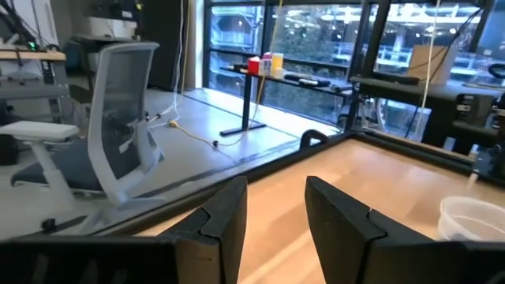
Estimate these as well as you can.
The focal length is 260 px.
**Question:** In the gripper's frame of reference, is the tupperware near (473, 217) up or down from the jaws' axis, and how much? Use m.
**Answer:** It's 0.145 m down in the gripper's frame.

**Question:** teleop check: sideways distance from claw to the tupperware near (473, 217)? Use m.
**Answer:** Roughly 0.273 m right for the tupperware near (473, 217).

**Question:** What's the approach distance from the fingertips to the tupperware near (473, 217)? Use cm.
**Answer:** It's 18.1 cm.

